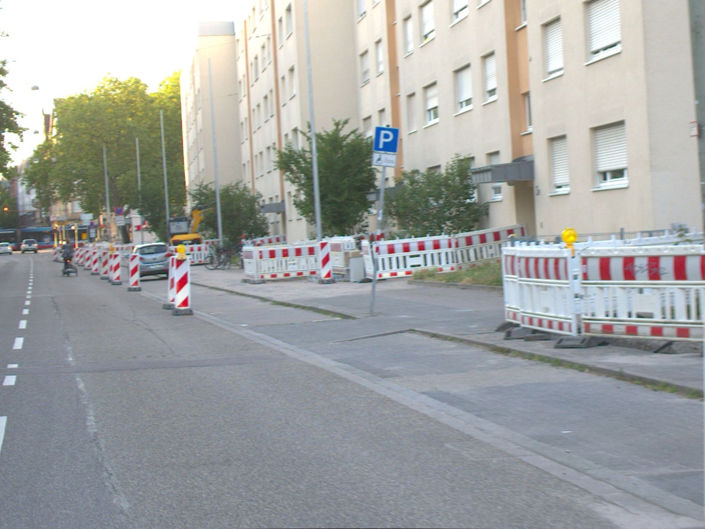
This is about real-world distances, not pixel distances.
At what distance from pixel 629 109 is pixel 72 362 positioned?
15994 millimetres

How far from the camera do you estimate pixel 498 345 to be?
1817 cm

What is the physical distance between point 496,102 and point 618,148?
1079 centimetres

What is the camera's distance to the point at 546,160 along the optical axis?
3821 centimetres

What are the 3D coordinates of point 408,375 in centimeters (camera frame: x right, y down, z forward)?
(59, 117, 1592)

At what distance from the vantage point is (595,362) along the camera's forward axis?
50.9ft

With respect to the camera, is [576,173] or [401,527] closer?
[401,527]

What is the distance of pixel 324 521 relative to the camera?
26.9 ft

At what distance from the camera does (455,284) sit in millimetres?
34662

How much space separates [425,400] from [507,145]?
2912cm

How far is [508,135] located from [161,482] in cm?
3326

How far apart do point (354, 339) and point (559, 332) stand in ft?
13.5

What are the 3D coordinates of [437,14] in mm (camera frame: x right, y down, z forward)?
(2925, -8553, 51908)

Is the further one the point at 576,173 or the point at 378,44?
the point at 378,44

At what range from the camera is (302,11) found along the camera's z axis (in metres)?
70.0

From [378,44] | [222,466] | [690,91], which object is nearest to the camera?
[222,466]

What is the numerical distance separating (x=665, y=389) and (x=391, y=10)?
1912 inches

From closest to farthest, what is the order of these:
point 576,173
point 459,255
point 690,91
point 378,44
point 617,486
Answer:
1. point 617,486
2. point 690,91
3. point 576,173
4. point 459,255
5. point 378,44

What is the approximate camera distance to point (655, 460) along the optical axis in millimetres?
9798

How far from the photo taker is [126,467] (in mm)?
10389

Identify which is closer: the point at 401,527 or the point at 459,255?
the point at 401,527

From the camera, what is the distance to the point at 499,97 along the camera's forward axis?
142 ft

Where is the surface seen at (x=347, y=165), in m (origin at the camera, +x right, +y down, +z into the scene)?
(-0.16, -3.33, 50.84)
